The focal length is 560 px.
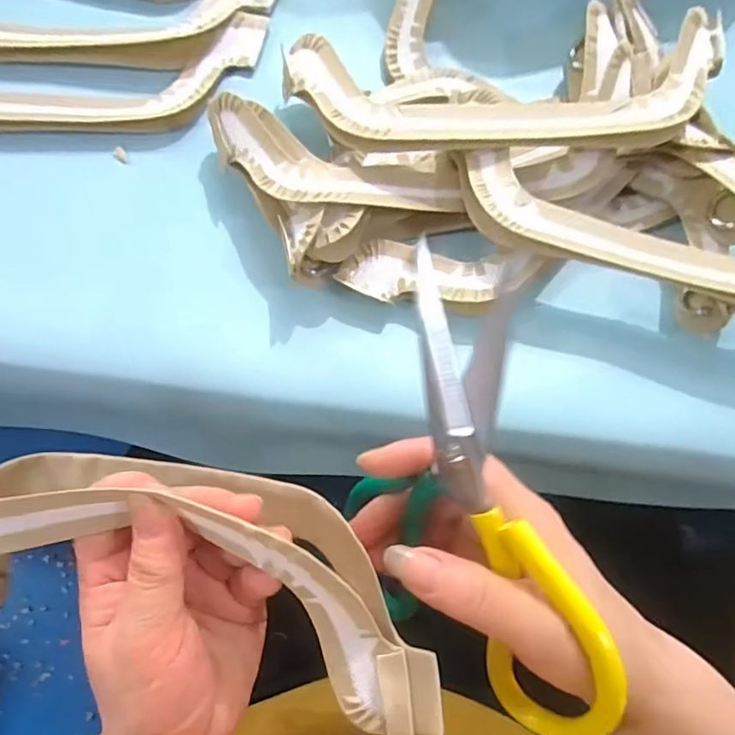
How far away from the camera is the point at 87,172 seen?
36.9 centimetres

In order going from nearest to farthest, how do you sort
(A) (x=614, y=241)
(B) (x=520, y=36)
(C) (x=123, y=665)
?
(C) (x=123, y=665) → (A) (x=614, y=241) → (B) (x=520, y=36)

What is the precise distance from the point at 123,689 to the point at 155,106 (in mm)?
344

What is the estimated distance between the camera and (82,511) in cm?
19.7

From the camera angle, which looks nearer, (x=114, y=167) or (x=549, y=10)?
(x=114, y=167)

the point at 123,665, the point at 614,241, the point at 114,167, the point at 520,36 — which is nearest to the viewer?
the point at 123,665

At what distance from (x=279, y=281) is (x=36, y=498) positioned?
191 millimetres

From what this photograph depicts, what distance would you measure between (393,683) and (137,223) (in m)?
0.309

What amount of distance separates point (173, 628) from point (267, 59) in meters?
0.359

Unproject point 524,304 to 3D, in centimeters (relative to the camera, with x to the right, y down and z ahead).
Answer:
(9.0, -3.3, 34.9)

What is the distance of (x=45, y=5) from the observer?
1.314 feet

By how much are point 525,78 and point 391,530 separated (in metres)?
0.311

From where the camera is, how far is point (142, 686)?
0.174 metres

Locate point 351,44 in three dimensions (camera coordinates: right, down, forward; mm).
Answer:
(-13, -204, 406)

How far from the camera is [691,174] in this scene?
347mm

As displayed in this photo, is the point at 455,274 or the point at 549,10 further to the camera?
the point at 549,10

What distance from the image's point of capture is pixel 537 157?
35.3 cm

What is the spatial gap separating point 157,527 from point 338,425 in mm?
159

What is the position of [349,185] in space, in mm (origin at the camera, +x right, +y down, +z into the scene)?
(-11, -95, 327)

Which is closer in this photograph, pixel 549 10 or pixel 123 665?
pixel 123 665

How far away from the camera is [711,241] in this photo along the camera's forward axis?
0.348 m

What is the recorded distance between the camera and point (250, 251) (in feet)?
1.145

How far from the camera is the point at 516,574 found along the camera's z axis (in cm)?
19.8
